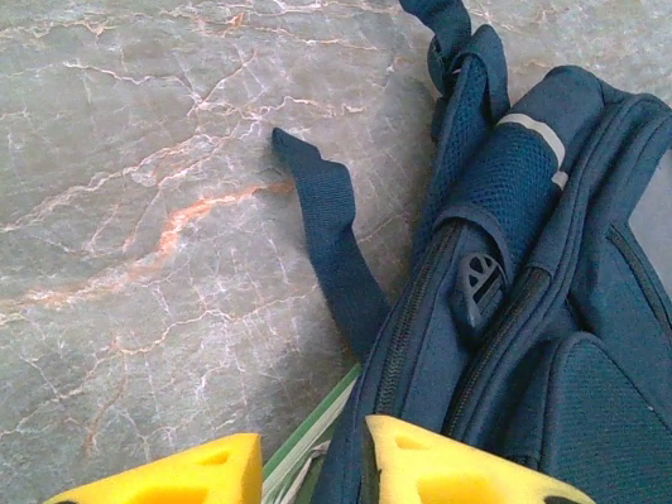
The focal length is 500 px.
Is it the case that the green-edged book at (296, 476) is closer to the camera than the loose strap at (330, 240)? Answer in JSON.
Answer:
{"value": true}
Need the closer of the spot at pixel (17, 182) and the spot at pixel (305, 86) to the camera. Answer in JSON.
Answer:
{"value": "spot at pixel (17, 182)"}
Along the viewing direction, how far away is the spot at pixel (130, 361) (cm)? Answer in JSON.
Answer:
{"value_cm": 18.7}
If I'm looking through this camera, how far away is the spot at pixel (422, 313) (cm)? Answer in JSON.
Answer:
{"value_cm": 19.3}
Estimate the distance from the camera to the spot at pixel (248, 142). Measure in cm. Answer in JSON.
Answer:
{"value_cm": 23.6}
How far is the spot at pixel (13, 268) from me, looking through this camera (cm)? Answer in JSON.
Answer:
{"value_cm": 17.4}
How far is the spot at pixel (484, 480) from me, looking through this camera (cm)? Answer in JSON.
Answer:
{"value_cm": 7.0}
